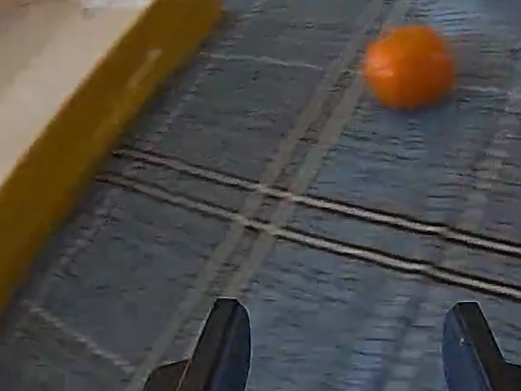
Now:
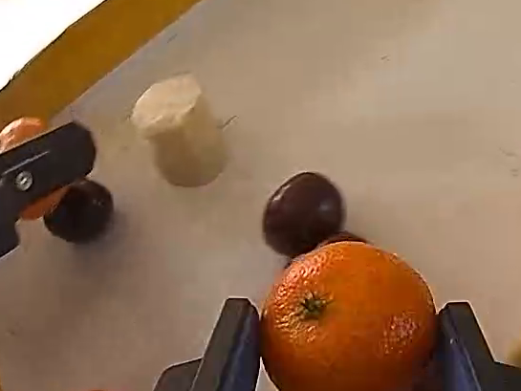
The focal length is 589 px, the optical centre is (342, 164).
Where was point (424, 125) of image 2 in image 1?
[8, 147]
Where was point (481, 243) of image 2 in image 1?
hidden
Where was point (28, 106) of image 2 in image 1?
out of view
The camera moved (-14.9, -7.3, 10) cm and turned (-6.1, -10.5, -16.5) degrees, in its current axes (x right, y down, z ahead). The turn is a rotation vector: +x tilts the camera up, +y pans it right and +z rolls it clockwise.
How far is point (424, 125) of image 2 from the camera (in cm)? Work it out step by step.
Same point in image 1: (8, 147)
Lens distortion: too large to triangulate
Estimated depth ≈ 21.9 cm
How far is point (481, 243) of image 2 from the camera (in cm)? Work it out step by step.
Same point in image 1: hidden, so can't triangulate
Estimated depth ≈ 18.5 cm
